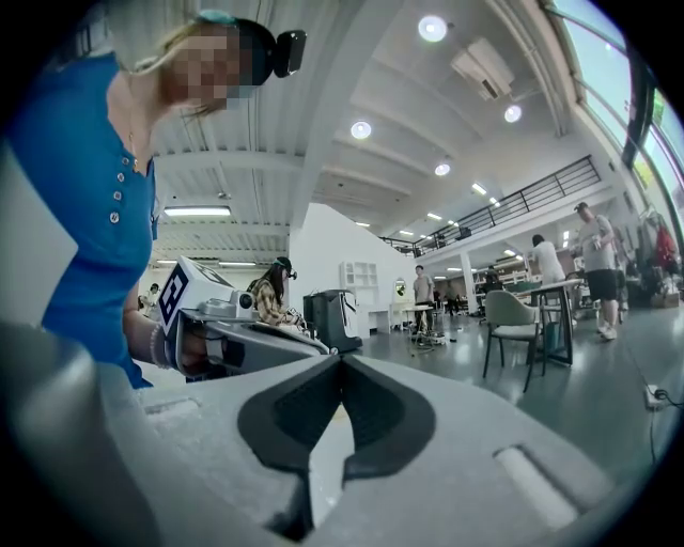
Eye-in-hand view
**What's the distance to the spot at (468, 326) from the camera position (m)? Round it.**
The camera is 3.22 m from the spot at (468, 326).

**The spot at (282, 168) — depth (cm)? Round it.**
Somewhere near 164 cm.

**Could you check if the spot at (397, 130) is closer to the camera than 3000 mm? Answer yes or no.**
no

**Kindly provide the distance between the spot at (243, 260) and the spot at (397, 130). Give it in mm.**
My estimate is 6611 mm.

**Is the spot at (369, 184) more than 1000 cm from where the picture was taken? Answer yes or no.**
no

